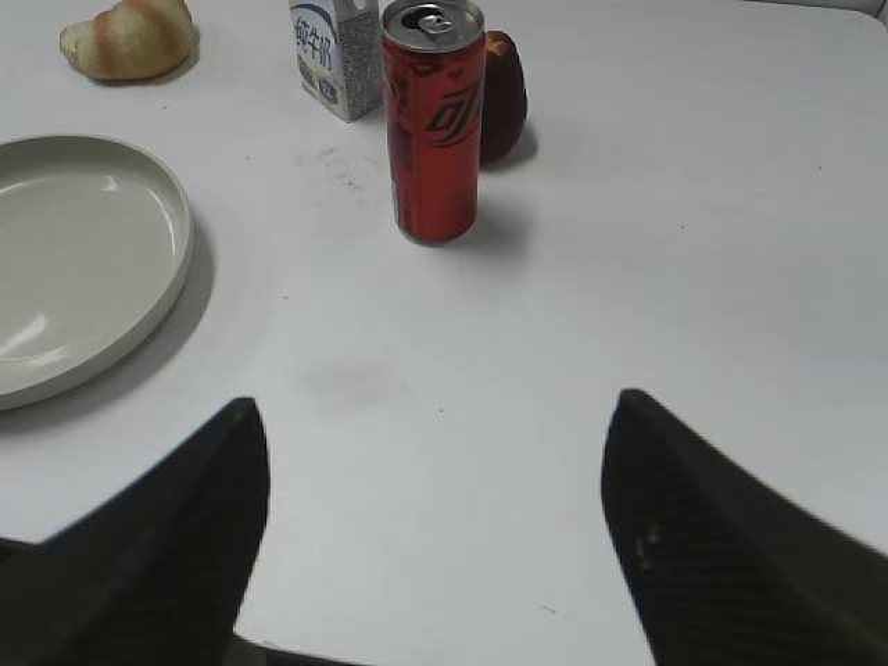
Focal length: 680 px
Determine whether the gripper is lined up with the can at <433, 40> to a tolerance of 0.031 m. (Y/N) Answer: N
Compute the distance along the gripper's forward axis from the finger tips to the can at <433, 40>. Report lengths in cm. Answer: 26.2 cm
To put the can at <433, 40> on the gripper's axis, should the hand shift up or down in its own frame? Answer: up
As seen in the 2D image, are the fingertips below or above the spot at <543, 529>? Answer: above
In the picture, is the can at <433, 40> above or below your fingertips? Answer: above
